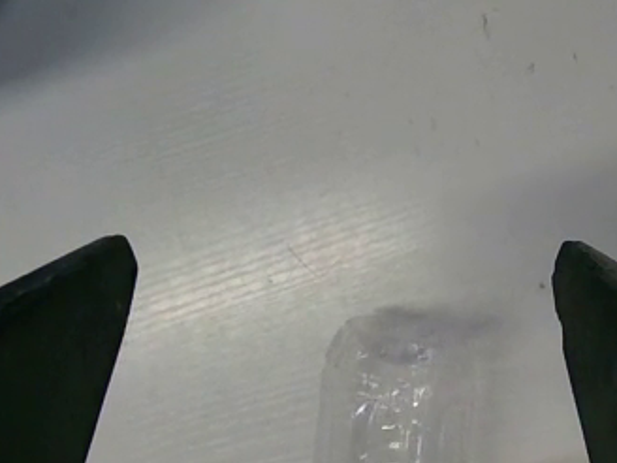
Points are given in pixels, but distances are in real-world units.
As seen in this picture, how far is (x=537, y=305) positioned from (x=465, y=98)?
0.325ft

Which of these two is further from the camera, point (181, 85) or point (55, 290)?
point (181, 85)

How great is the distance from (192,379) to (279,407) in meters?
0.046

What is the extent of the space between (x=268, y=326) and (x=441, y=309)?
84mm

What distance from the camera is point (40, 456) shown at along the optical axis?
117mm

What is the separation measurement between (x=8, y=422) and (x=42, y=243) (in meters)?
0.308

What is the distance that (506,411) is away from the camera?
13.15 inches

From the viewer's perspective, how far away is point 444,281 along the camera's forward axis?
1.113 feet

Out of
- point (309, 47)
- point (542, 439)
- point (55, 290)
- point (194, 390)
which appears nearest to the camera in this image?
point (55, 290)

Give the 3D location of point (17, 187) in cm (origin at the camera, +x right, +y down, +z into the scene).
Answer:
(-15.3, -2.4, 40.1)

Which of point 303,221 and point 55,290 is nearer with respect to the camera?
point 55,290

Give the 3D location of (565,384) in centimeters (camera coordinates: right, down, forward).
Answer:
(11.4, 6.8, 32.6)

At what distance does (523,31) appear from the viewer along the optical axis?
0.324 m

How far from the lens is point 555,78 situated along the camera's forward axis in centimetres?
32.1

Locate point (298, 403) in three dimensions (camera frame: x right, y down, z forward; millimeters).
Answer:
(-4, 81, 362)

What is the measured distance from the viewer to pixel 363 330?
351 mm

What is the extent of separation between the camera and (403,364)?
346 mm

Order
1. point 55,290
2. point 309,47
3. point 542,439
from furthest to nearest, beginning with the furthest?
1. point 309,47
2. point 542,439
3. point 55,290

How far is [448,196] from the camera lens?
33.7 cm

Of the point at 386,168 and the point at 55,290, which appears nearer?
the point at 55,290

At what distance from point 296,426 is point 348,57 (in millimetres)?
178

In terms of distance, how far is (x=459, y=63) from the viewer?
33.3cm

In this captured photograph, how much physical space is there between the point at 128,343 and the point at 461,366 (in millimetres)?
167
